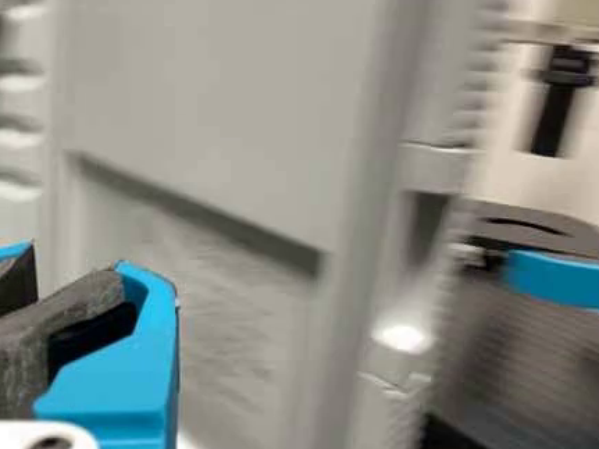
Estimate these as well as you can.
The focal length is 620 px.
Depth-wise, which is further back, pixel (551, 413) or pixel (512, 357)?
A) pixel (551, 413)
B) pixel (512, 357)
B
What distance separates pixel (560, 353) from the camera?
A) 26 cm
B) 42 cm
B
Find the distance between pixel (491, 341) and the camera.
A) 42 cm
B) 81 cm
A
